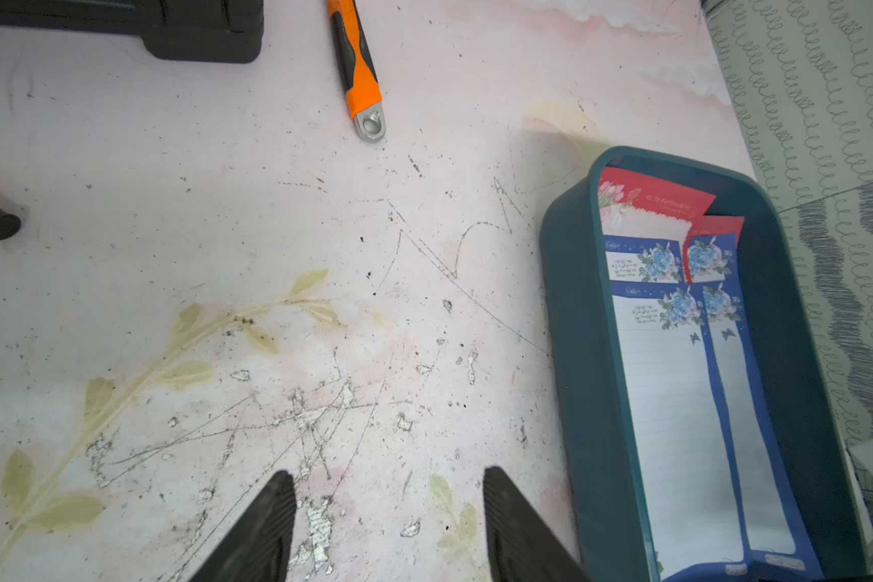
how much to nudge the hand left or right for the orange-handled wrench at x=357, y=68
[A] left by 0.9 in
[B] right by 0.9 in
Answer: [A]
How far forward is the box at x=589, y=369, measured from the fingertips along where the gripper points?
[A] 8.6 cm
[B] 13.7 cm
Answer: [B]
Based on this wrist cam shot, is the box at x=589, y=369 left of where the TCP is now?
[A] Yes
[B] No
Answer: [B]
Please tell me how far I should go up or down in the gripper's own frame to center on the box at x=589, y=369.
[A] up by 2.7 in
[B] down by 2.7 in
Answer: [B]
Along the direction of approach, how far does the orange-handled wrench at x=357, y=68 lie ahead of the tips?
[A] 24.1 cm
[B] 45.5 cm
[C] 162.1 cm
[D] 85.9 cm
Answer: [A]
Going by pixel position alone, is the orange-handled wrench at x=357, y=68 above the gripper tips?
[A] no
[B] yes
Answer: [B]
